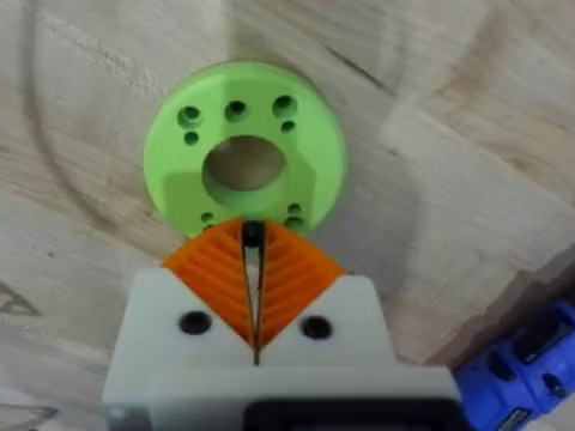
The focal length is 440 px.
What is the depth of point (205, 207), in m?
0.20
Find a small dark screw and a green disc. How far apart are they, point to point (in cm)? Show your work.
Small dark screw: pixel (195, 321), depth ≈ 14.2 cm
Green disc: pixel (243, 99), depth ≈ 17.1 cm
Gap in the image plane ≈ 8.1 cm
Depth gap = 17.1 − 14.2 = 2.9 cm
Straight-line distance = √(gap in the image plane² + depth gap²) = √(8.1² + 2.9²) = 8.6 cm
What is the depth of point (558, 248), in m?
0.24
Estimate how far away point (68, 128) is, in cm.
20.0
